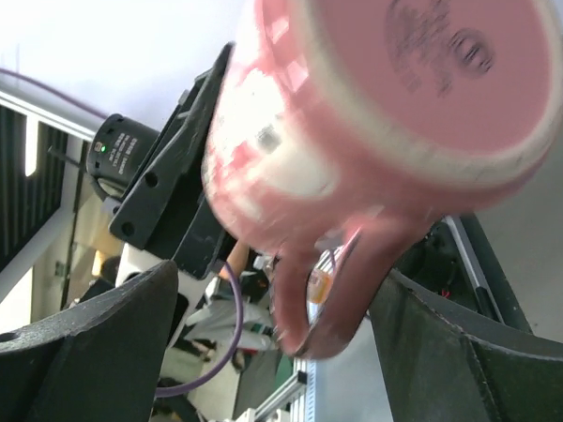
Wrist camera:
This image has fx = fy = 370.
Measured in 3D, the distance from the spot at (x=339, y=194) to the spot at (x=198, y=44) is 68 cm.
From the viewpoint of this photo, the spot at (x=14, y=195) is 287 cm away.
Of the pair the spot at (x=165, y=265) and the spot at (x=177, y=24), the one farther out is the spot at (x=177, y=24).
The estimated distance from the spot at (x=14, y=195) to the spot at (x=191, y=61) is 293 cm.
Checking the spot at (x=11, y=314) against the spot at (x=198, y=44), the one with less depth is the spot at (x=198, y=44).
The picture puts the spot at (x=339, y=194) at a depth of 8 cm.
